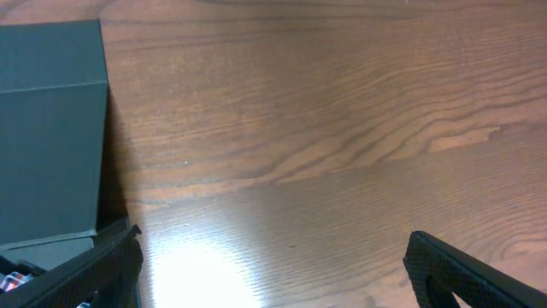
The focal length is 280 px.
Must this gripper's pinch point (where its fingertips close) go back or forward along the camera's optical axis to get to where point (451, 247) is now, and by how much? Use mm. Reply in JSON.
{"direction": "back", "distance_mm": 17}

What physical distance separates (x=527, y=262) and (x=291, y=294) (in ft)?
1.216

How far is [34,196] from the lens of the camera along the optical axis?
274 mm

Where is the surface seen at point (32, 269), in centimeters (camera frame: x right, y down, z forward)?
(-28.6, 13.9, 32.9)

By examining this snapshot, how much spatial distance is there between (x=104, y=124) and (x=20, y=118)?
97 millimetres

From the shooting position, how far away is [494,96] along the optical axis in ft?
1.349

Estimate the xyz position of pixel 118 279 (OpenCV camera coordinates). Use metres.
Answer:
(-0.046, 0.038, 0.083)

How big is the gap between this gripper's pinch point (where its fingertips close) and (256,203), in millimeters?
273

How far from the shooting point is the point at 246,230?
0.364 metres

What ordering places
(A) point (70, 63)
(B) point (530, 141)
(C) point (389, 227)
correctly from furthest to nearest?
1. (B) point (530, 141)
2. (C) point (389, 227)
3. (A) point (70, 63)

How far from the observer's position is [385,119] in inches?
15.29

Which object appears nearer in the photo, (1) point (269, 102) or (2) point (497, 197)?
(1) point (269, 102)

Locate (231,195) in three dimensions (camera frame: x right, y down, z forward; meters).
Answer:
(-0.052, 0.055, 0.361)

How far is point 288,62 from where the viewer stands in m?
0.369

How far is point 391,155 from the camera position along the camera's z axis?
1.279 feet

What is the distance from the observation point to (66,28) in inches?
13.11

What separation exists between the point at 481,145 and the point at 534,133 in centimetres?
9.3

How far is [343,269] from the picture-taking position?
15.05 inches

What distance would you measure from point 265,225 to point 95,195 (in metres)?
0.199

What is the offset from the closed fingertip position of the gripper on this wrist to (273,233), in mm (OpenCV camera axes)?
(3, 72, 274)

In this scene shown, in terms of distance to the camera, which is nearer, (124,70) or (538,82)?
(124,70)

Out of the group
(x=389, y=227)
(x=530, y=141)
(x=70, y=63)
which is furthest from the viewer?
(x=530, y=141)

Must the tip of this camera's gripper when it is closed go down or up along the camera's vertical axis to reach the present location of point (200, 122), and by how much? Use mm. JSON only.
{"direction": "up", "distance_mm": 73}

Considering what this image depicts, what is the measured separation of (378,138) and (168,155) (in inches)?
11.12

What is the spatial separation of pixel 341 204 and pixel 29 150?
0.375 m

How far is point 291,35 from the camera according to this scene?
36.9cm

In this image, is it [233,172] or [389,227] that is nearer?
[233,172]
